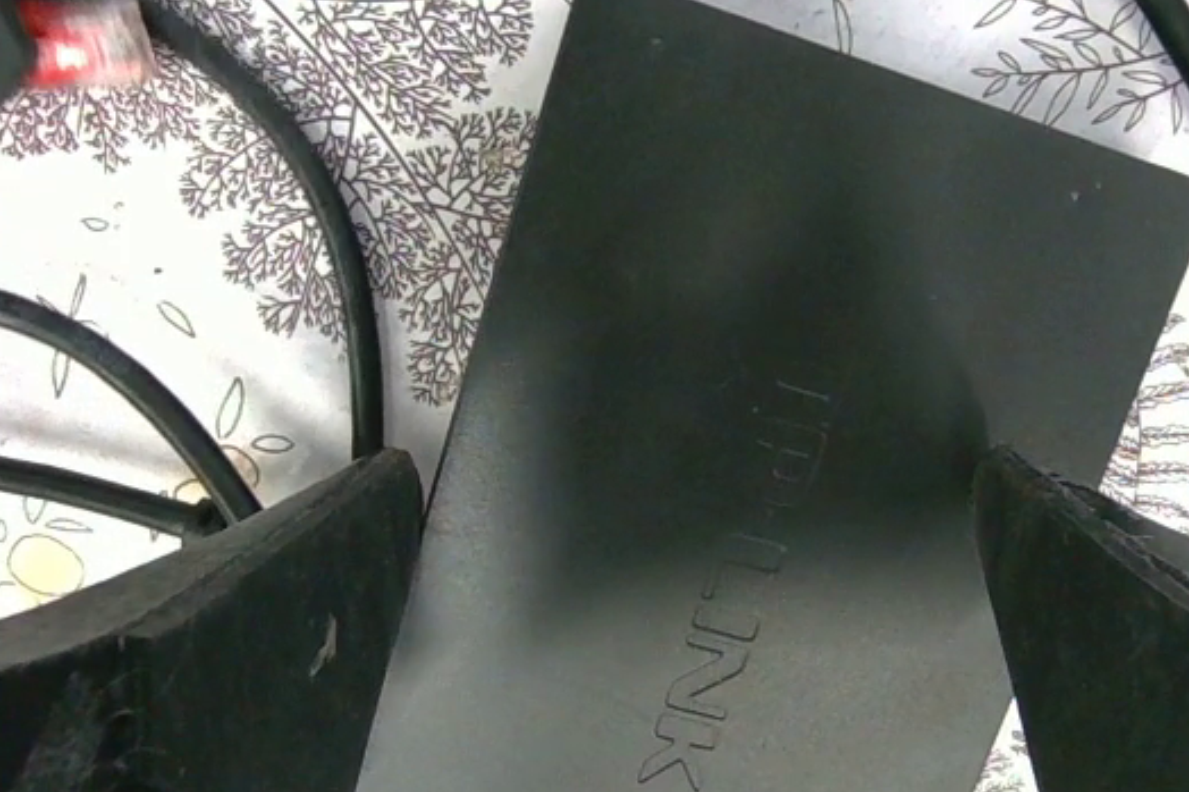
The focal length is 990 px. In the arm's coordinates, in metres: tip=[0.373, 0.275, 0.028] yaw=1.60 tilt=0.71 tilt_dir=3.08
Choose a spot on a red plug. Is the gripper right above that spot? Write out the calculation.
Red plug: pixel (87, 30)
Going straight down, the gripper lands at: (695, 469)
Gap right in the picture ≈ -0.089 m
Gap up in the picture ≈ 0.067 m
Picture right, in the arm's axes = (cos(yaw), sin(yaw)) = (cos(1.60), sin(1.60)) = (-0.029, 1.000)
Picture up, in the arm's axes = (-sin(yaw), cos(yaw)) = (-1.000, -0.029)
Move = gap right · picture right + gap up · picture up = -0.089 · (-0.029, 1.000) + 0.067 · (-1.000, -0.029) = (-0.064, -0.091) m
Goal = tip + move = (0.373, 0.275) + (-0.064, -0.091) = (0.309, 0.184) m
Length of the move = √((-0.064)² + (-0.091)²) = 0.111 m
Lined up (within 0.02 m)? 0.111 ≥ 0.02, so no
